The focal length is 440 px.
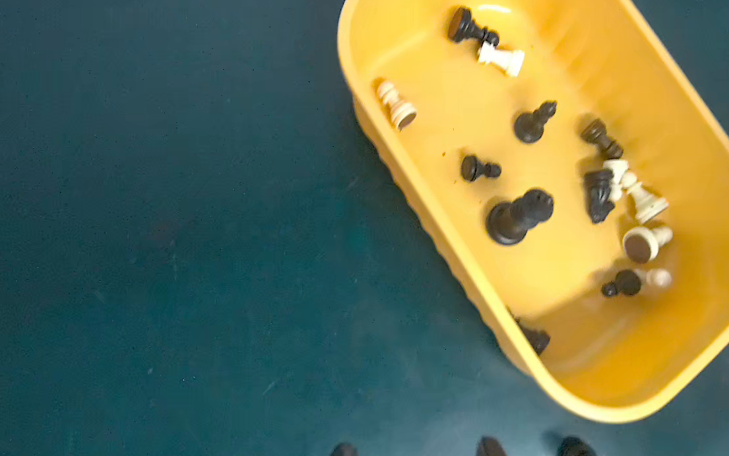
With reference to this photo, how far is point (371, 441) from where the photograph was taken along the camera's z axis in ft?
0.792

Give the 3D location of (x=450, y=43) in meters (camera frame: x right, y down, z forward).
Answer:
(0.058, -0.115, 0.288)

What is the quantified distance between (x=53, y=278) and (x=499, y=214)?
0.241m

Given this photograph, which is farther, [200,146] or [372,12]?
[200,146]

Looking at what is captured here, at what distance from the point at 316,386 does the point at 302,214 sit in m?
0.090

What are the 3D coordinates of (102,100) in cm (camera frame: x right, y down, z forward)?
(-14.7, -6.8, 27.1)

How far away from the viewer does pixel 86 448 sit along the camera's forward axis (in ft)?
0.769

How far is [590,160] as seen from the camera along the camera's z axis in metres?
0.276

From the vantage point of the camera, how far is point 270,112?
276 mm

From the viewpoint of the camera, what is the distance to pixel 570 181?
27.3 centimetres

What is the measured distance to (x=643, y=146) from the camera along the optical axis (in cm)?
26.1

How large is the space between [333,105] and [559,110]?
0.149 meters

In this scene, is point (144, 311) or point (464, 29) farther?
point (464, 29)

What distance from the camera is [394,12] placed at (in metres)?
0.257

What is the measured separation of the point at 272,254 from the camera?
259 millimetres

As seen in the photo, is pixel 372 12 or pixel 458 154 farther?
pixel 458 154

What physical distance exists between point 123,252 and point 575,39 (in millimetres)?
291

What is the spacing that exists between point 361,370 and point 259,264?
79 millimetres

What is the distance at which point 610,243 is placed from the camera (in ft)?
0.874

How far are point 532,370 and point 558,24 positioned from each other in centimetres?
20.8

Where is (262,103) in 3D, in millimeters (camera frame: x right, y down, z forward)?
(-60, -70, 277)
